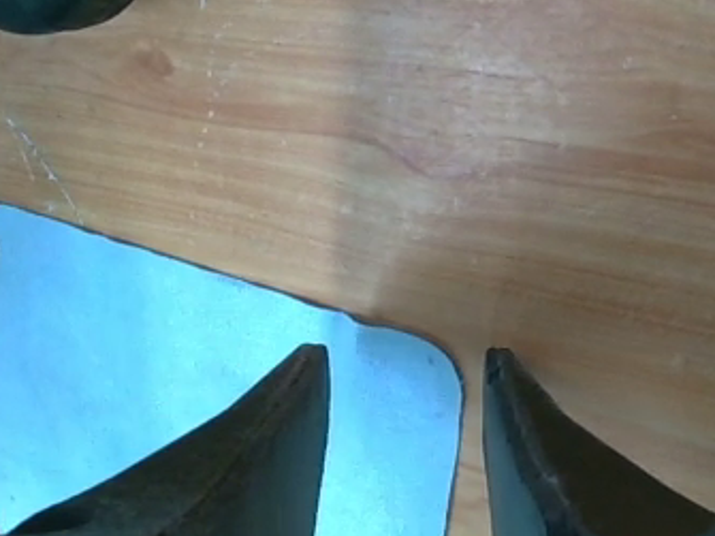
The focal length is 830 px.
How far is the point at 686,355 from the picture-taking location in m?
0.13

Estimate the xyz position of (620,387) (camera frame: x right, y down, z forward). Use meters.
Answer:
(0.045, 0.021, 0.139)

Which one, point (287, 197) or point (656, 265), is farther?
point (287, 197)

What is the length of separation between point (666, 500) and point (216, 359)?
4.82 inches

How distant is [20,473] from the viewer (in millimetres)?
240

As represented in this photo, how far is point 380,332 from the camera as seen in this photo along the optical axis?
0.525 ft

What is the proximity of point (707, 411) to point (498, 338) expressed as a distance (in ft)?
0.12

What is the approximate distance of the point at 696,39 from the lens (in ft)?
0.37

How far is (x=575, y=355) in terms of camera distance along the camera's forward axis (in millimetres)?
141

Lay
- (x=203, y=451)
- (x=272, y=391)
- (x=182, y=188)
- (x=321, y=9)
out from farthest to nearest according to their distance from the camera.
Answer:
1. (x=182, y=188)
2. (x=321, y=9)
3. (x=272, y=391)
4. (x=203, y=451)

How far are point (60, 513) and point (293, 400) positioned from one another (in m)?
0.04

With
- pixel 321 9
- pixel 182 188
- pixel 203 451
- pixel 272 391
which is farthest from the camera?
pixel 182 188

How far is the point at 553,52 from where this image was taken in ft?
0.41

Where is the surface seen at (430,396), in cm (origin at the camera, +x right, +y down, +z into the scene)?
(1.4, 2.5, 16.0)

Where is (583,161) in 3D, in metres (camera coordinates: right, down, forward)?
(0.036, -0.017, 0.128)

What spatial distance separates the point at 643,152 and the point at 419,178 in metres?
0.04

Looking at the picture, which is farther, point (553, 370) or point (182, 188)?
point (182, 188)

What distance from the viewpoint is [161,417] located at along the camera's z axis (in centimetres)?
20.1

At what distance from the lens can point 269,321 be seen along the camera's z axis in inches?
6.81

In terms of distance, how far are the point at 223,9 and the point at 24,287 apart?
0.10 metres

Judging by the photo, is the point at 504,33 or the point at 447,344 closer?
the point at 504,33

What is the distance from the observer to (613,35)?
119 millimetres

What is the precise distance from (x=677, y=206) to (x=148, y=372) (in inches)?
4.99
